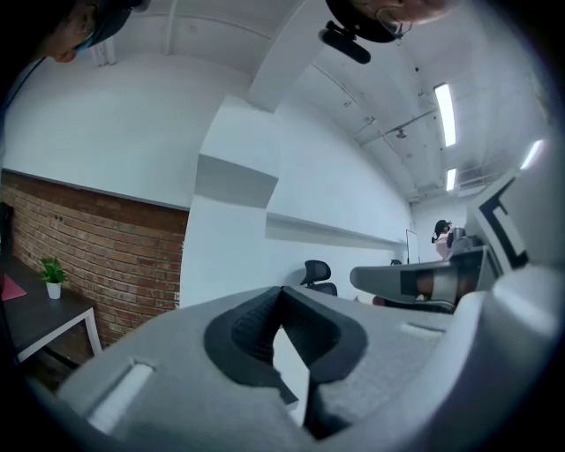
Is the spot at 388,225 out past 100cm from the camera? yep
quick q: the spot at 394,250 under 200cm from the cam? nope
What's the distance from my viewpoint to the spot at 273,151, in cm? 69.7cm
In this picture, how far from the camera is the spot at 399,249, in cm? 264.0cm
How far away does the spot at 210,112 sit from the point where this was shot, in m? 0.744m
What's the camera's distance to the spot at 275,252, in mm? 977mm
